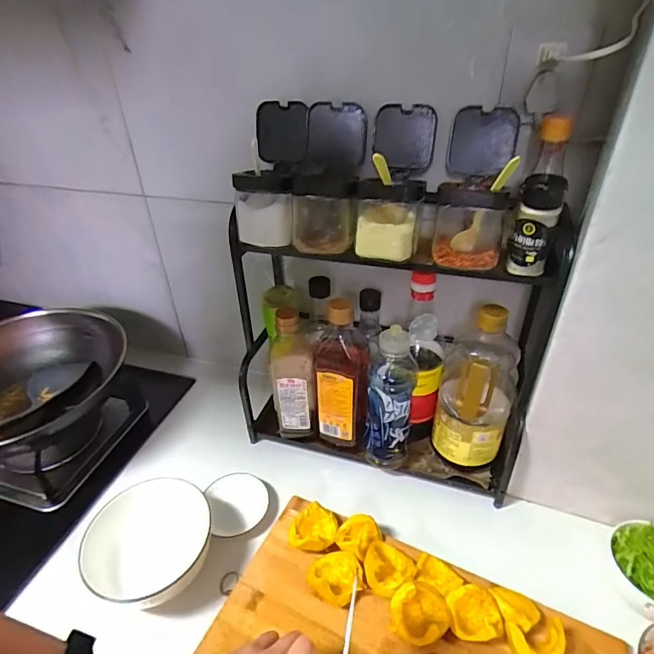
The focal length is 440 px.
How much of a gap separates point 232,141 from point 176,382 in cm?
47.3

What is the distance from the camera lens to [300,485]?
69.1cm

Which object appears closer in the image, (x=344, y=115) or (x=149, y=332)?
(x=344, y=115)

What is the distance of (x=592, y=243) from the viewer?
0.388 metres

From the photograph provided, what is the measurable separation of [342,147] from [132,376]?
580 millimetres

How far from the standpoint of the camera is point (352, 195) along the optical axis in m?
0.506

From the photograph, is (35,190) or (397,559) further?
(35,190)

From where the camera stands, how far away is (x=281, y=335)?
0.597 metres

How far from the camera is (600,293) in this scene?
41.5 cm

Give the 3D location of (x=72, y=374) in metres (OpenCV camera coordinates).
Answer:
(-0.443, 0.083, 0.761)

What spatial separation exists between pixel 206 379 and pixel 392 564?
1.625 ft

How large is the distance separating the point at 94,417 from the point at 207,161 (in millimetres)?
495

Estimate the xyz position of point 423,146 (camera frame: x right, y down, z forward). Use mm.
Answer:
(116, -216, 521)

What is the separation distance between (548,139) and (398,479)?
483 millimetres

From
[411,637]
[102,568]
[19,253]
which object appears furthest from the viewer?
[19,253]

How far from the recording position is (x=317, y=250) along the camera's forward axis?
20.83 inches

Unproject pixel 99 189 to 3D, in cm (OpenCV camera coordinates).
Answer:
(-38.8, -23.4, 74.3)

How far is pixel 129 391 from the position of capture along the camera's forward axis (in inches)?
32.29

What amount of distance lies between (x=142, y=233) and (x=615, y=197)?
744mm

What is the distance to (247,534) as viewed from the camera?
58.1 centimetres

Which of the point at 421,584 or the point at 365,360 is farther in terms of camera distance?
the point at 365,360

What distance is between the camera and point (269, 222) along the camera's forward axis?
1.757ft

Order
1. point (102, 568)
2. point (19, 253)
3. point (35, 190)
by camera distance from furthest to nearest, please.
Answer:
1. point (19, 253)
2. point (35, 190)
3. point (102, 568)
